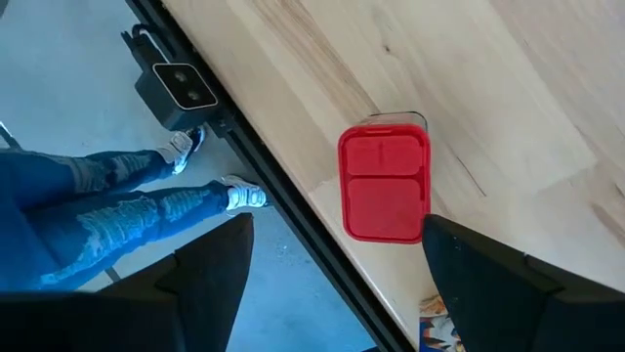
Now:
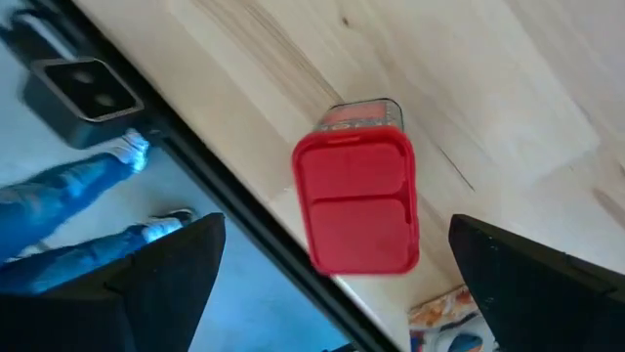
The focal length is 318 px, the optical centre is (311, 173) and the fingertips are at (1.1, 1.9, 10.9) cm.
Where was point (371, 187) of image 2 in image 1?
[395, 169]
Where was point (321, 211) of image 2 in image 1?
[356, 185]
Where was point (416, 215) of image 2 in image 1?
[429, 195]
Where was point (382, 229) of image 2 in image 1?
[401, 203]
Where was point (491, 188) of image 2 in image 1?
[500, 196]
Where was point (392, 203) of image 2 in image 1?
[410, 183]
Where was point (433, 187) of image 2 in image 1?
[451, 191]
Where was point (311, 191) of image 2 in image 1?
[350, 169]
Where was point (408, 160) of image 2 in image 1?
[425, 150]
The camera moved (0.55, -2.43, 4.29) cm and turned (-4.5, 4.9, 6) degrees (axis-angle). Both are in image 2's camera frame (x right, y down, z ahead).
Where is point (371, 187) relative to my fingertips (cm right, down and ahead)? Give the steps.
In image 1: (395, 169)
Lens distortion: small
Without the rotation = (395, 169) rotated by (4.5, -4.9, -6) degrees = (365, 137)
Disparity in y = 137 - 187 = -50 px
Pixels from centre = 137 - 173 = -36 px
Depth = (focal length · move down - pixels from centre · move ahead) / disparity = (318 · (-2.43) - (-36) · 4.29) / (-50) = (-772.74 - (-154.44)) / (-50) = -618.3 / (-50) = 12.4 cm
Right of the camera = (x - centre x) · depth / focal length = (371 - 311) · 12.4 / 318 = 2.3 cm
Down from the camera = (y - centre y) · depth / focal length = (187 - 173) · 12.4 / 318 = 0.5 cm
From the fingertips = (right, down, depth) - fingertips = (2.3, 0.5, 12.4) - (1.1, 1.9, 10.9) = (1.2, -1.4, 1.5) cm
Between the fingers? no
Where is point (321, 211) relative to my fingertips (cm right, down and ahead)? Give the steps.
In image 1: (356, 185)
Lens distortion: small
Without the rotation = (356, 185) rotated by (4.5, -4.9, -6) degrees = (328, 157)
Disparity in y = 157 - 211 = -54 px
Pixels from centre = 157 - 173 = -16 px
Depth = (focal length · move down - pixels from centre · move ahead) / disparity = (318 · (-2.43) - (-16) · 4.29) / (-54) = (-772.74 - (-68.64)) / (-54) = -704.1 / (-54) = 13.0 cm
Right of the camera = (x - centre x) · depth / focal length = (321 - 311) · 13.0 / 318 = 0.4 cm
Down from the camera = (y - centre y) · depth / focal length = (211 - 173) · 13.0 / 318 = 1.6 cm
From the fingertips = (right, down, depth) - fingertips = (0.4, 1.6, 13.0) - (1.1, 1.9, 10.9) = (-0.7, -0.3, 2.1) cm
Between the fingers? no
